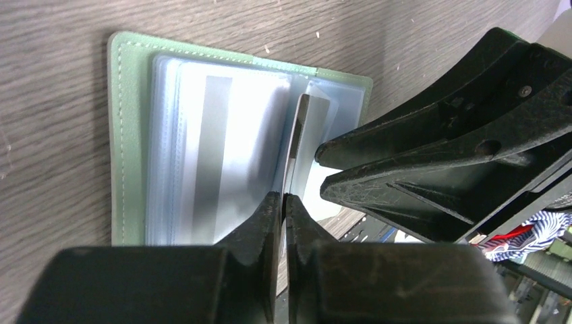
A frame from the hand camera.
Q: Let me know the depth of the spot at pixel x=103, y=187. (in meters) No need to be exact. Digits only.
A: 0.11
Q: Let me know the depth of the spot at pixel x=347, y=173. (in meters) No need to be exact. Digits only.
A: 0.15
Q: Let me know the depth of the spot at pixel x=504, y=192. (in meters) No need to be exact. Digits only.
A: 0.14
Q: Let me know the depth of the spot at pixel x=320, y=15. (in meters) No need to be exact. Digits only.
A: 0.15
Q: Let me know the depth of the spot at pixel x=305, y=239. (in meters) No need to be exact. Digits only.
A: 0.09
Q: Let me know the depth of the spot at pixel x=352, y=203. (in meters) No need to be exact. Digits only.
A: 0.16
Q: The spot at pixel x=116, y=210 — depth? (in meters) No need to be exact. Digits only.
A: 0.11
